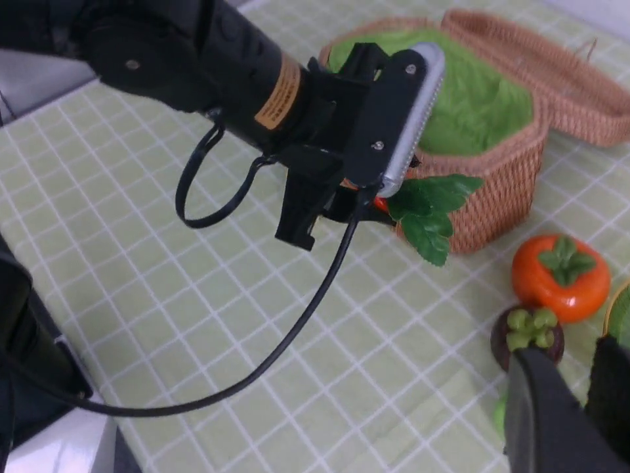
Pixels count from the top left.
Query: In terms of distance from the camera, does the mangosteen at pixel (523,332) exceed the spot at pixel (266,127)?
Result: Yes.
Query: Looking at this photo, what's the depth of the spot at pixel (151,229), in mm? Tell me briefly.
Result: In this image, the depth of the spot at pixel (151,229) is roughly 722 mm.
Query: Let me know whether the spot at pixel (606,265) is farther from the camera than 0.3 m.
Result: Yes.
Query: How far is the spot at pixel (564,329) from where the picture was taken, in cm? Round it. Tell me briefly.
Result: Relative to the camera, the spot at pixel (564,329) sits at a depth of 56 cm.
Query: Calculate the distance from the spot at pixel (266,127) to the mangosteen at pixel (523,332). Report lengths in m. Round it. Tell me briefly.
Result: Between the spot at pixel (266,127) and the mangosteen at pixel (523,332), the distance is 0.30 m.
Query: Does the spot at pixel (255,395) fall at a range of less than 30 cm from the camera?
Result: No.
